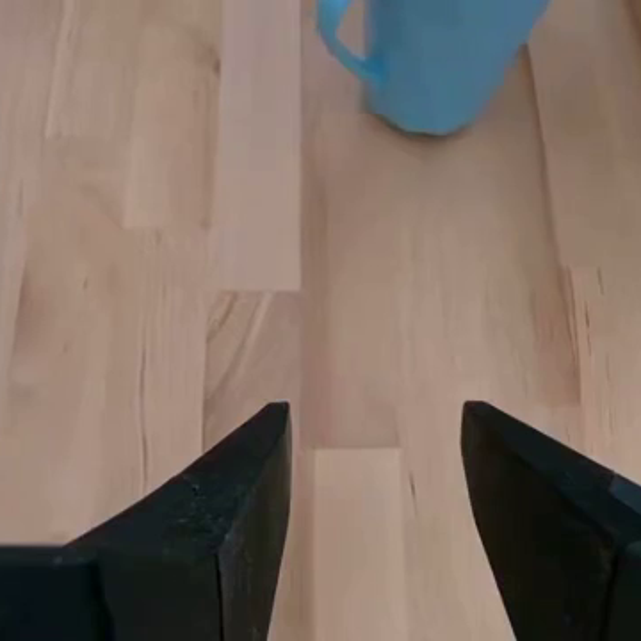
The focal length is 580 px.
How far is the blue mug at <440, 63> from where the fingertips are?
a: 8.3 inches
b: 3.7 inches
c: 5.5 inches
d: 2.4 inches
a
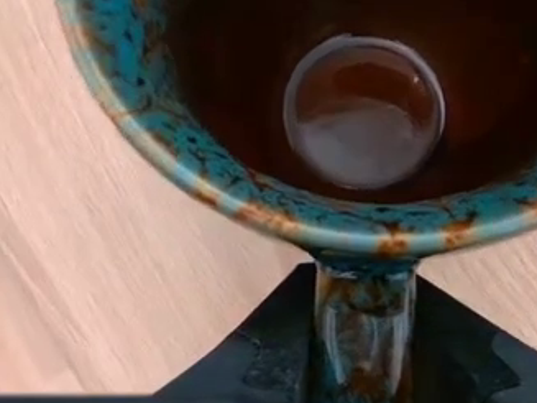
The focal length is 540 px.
How far is the dark mottled mug at <408, 56> from where the fingertips are?
a: 3.2 inches
b: 1.7 inches
a
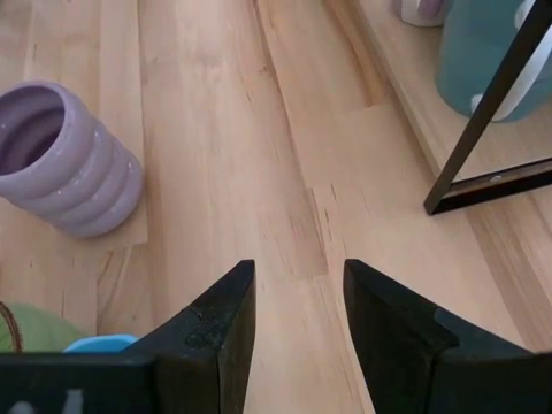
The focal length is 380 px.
How far is the teal-grey mug at <490, 58> from where the fingertips are?
a: 7.6 inches
b: 11.5 inches
a
